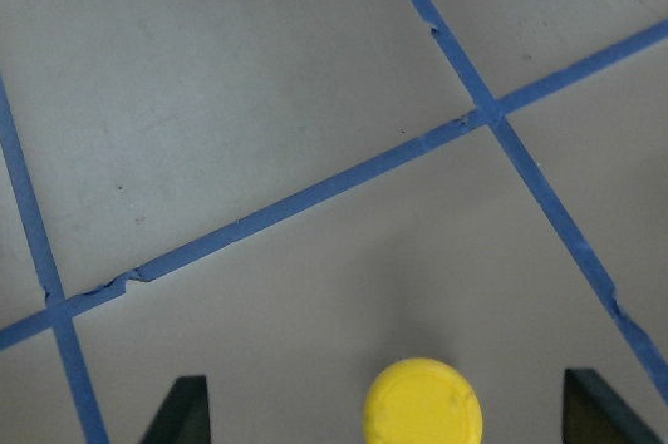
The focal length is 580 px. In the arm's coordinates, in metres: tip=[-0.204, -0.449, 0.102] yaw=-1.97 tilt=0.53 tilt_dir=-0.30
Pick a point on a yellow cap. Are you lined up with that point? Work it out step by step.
Yellow cap: pixel (421, 405)
Spot straight below the gripper: (382, 395)
Gap right in the picture ~ 0.013 m
Gap up in the picture ~ -0.004 m
Picture right, in the arm's axes = (cos(yaw), sin(yaw)) = (cos(-1.97), sin(-1.97)) = (-0.389, -0.921)
Picture up, in the arm's axes = (-sin(yaw), cos(yaw)) = (0.921, -0.389)
Move = gap right * picture right + gap up * picture up = 0.013 * (-0.389, -0.921) + (-0.004) * (0.921, -0.389) = (-0.009, -0.010) m
Goal = tip + move = (-0.204, -0.449) + (-0.009, -0.010) = (-0.213, -0.459) m
Distance to move = sqrt((-0.009)**2 + (-0.010)**2) = 0.013 m
Lined up (within 0.02 m)? 0.013 < 0.02, so yes
